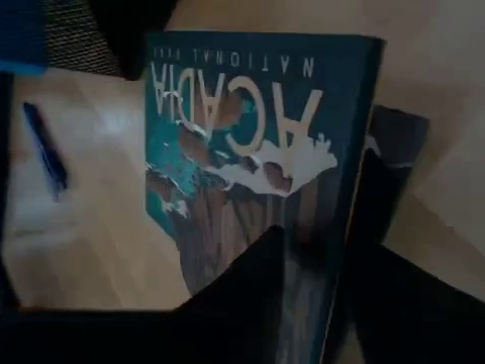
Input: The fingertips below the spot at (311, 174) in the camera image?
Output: Yes.
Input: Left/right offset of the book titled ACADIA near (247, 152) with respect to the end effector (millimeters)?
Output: Probably 21 millimeters to the left.
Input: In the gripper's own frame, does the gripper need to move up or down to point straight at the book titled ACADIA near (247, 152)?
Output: The gripper should go up.
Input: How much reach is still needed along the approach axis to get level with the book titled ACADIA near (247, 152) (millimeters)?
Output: 15 millimeters more.
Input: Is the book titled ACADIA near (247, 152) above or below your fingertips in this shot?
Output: The book titled ACADIA near (247, 152) appears above the fingertips in the shot.
